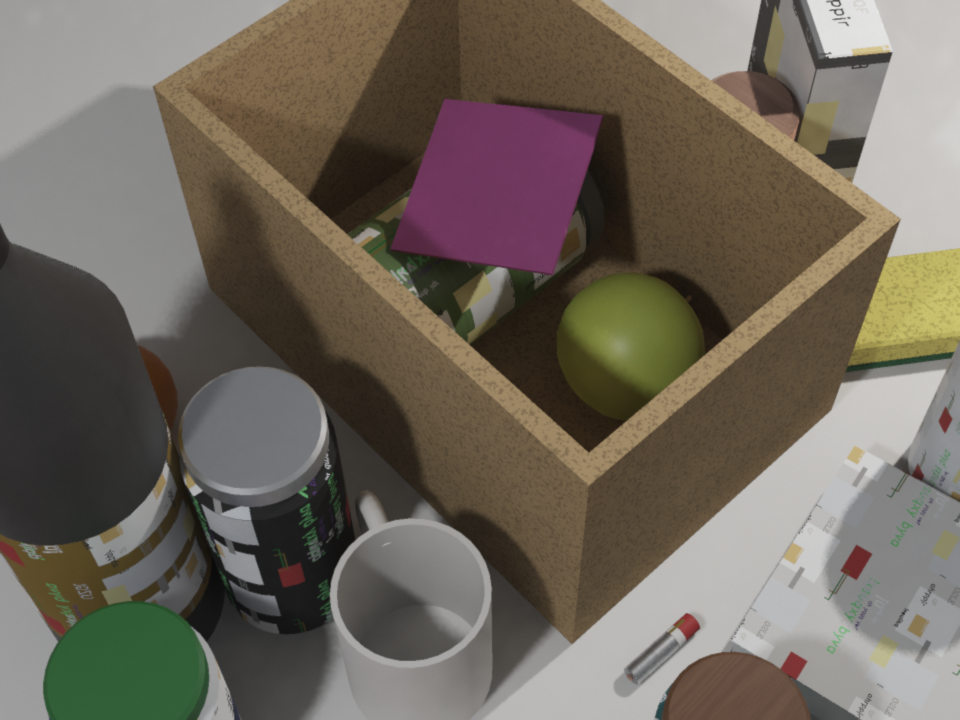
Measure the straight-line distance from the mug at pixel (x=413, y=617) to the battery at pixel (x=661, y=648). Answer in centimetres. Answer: 12
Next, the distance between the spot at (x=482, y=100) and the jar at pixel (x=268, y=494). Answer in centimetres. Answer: 35
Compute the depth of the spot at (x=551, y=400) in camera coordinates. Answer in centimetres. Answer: 83
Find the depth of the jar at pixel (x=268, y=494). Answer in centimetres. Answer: 63
